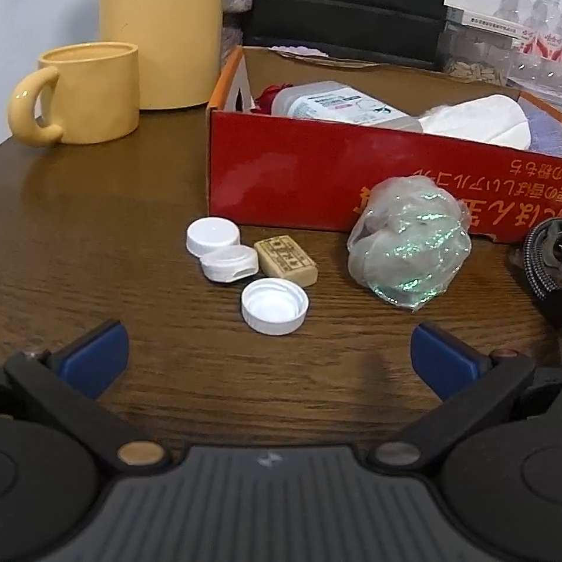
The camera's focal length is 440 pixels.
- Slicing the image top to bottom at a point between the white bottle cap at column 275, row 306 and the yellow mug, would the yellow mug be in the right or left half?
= left
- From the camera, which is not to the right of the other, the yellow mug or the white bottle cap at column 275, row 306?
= the yellow mug
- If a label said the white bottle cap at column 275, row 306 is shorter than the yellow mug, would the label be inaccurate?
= no
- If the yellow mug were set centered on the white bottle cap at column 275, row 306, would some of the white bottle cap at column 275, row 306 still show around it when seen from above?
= no
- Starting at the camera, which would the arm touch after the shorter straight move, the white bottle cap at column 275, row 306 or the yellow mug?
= the white bottle cap
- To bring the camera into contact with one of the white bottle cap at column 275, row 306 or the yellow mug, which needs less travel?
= the white bottle cap
